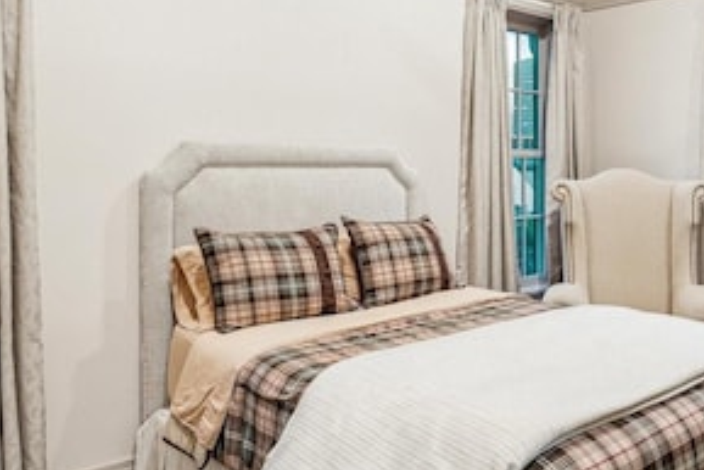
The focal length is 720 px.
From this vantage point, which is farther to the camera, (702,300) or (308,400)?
(702,300)

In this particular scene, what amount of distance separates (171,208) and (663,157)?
3.12 metres

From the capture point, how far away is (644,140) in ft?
14.9

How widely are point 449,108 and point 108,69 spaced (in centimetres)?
188

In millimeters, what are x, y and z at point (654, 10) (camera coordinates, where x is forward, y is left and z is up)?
(4413, -1995, 1479)

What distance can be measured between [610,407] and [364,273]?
1579 mm

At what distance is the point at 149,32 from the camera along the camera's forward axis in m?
3.06

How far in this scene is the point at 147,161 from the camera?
122 inches

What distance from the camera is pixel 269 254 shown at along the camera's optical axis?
9.80 feet

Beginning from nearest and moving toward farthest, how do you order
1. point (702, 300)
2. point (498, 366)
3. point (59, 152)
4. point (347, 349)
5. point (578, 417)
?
point (578, 417)
point (498, 366)
point (347, 349)
point (59, 152)
point (702, 300)

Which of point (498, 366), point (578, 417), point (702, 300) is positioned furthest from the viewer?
point (702, 300)

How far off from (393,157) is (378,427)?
2096 mm

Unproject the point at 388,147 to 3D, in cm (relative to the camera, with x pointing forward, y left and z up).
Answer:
(380, -21, 47)

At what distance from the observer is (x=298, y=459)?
200 cm

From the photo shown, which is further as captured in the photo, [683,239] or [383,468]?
[683,239]

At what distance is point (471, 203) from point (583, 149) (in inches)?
44.8

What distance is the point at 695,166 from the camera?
4224 millimetres

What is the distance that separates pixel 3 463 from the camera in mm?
2731

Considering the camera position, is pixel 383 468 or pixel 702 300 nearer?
pixel 383 468

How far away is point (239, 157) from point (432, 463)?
189 centimetres

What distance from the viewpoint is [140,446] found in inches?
121

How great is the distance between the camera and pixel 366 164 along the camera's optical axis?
145 inches

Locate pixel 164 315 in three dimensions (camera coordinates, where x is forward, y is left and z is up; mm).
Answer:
(3066, 730, -312)
